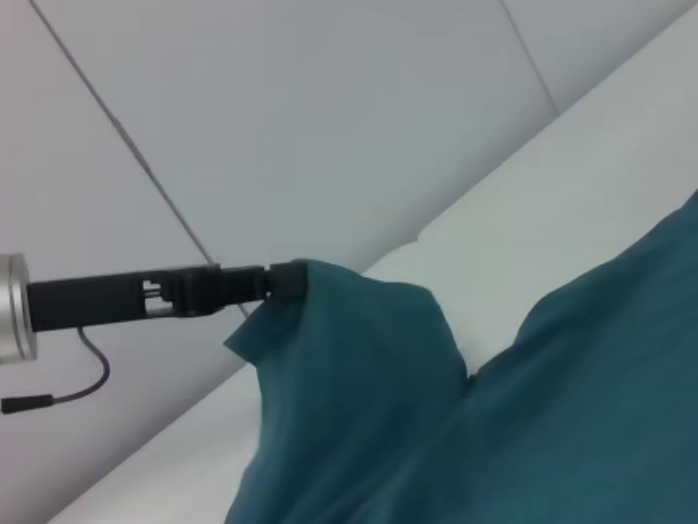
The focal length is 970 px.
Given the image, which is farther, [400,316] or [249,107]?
[249,107]

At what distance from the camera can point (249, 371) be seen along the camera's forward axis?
81.9cm

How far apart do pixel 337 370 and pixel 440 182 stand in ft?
1.434

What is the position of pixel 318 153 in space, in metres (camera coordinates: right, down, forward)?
(-0.027, -0.096, 0.875)

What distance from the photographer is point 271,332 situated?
55.7 centimetres

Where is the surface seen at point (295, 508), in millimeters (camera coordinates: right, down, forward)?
(-26, 122, 486)

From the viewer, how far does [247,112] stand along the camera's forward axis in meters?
0.843

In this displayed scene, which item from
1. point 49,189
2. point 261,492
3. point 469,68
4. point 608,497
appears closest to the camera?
point 608,497

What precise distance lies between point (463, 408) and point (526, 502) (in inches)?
3.47

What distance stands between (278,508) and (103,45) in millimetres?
446

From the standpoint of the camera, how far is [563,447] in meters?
0.425

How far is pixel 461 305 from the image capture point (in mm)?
685

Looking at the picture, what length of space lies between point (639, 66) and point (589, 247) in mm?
374

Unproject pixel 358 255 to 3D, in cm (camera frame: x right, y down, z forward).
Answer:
(0.9, -0.6, 90.0)

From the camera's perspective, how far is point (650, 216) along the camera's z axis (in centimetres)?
63.2

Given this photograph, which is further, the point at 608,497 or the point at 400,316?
the point at 400,316

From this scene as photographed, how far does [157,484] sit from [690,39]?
64.0 centimetres

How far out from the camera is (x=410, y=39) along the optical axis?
90.1cm

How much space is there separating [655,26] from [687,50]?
0.126 m

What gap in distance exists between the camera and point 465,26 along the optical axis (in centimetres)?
92.5

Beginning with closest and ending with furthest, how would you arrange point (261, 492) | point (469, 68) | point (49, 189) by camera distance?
1. point (261, 492)
2. point (49, 189)
3. point (469, 68)

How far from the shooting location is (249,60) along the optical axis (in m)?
0.838

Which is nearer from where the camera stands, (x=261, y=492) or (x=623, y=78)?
(x=261, y=492)
